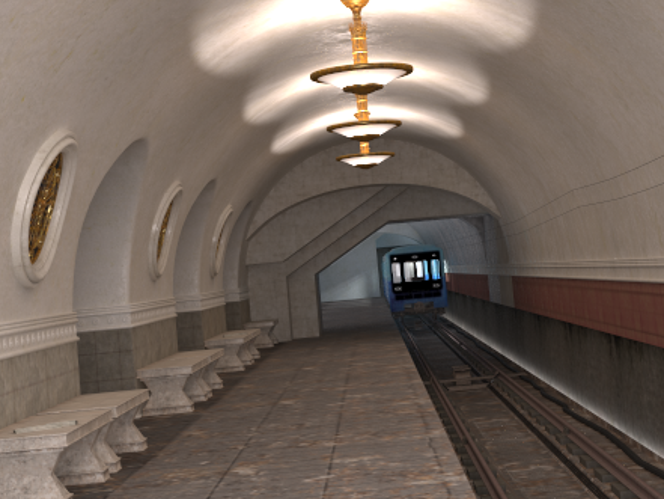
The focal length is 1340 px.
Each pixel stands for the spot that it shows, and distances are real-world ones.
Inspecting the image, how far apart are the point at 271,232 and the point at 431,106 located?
8.17m

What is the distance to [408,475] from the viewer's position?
889 cm

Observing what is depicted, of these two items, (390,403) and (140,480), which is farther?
(390,403)

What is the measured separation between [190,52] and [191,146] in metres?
3.83

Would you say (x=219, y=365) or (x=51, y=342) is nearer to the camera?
(x=51, y=342)

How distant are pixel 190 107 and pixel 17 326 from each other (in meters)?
4.79

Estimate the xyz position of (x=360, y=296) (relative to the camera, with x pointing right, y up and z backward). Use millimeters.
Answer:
(1417, -2250, -65196)

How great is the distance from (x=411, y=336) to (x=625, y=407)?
27.0 m

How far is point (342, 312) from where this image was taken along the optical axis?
45.1 meters

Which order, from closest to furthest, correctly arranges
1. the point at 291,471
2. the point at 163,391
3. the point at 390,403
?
the point at 291,471
the point at 390,403
the point at 163,391

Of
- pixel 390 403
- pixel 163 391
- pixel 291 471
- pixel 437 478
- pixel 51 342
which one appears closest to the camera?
pixel 437 478

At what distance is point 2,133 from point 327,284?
184 feet

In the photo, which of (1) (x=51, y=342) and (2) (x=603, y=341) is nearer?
(1) (x=51, y=342)

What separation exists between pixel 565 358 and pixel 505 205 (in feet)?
15.3

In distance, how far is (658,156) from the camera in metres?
12.2

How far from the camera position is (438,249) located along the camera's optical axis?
50.2 m

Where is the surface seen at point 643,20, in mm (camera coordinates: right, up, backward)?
(2370, 1739, -9942)

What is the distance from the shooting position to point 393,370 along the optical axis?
18.0 metres

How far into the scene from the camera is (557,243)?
67.2 ft

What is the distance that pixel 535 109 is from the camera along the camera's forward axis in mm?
16142

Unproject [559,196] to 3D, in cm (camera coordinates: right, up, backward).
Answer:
(325, 75, -1888)

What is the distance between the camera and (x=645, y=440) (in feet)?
51.4

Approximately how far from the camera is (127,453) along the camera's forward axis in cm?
1168
